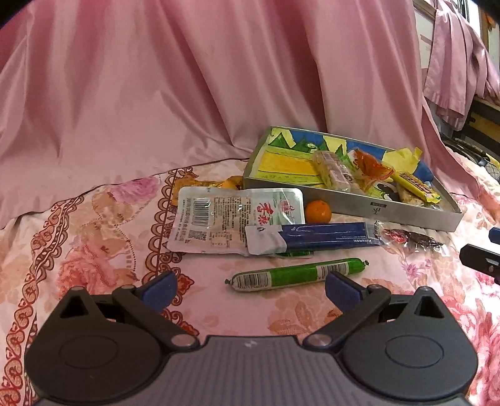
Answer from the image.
[request] How wide is the green sausage stick from the gripper's point of view (inches)?
[reply] The estimated width of the green sausage stick is 0.7 inches.
[request] The floral bedspread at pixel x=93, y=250 and the green sausage stick at pixel x=297, y=274: distance (inches)?
[reply] The real-world distance between the floral bedspread and the green sausage stick is approximately 8.6 inches.
